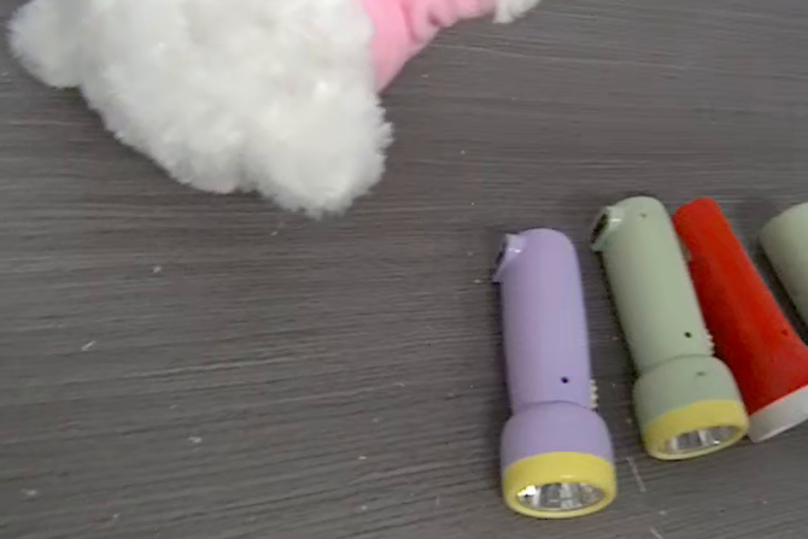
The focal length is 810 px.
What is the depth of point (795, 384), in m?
0.38
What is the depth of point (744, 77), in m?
0.55
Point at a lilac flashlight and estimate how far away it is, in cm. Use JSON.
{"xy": [557, 437], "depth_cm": 31.9}
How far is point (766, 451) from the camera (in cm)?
41.6
